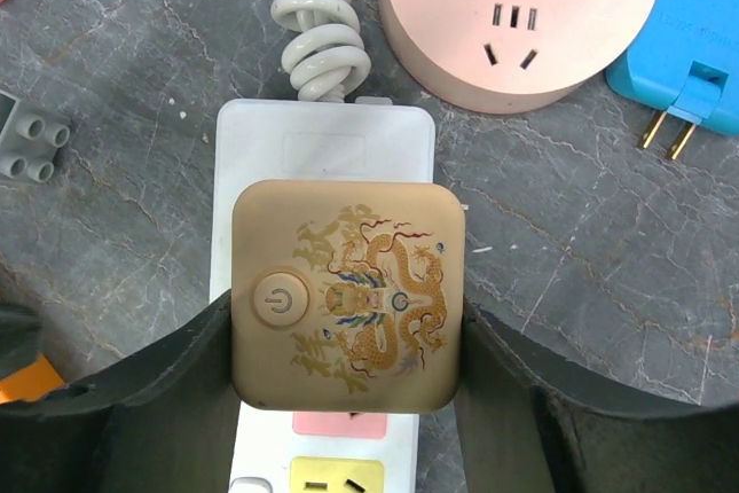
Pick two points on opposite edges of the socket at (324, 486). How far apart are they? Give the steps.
Actual size ~ 3.4 cm
Edges: (290, 486), (383, 486)
Size in the image = 383 - 290 = 93 px
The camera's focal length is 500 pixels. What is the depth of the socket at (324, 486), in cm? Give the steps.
Depth = focal length * actual size / size in the image = 500 * 3.4 / 93 = 18.3 cm
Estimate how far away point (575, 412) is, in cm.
6.3
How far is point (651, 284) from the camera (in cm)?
20.6
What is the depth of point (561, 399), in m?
0.070
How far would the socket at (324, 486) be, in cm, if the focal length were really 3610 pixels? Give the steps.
Depth = focal length * actual size / size in the image = 3610 * 3.4 / 93 = 132.0 cm
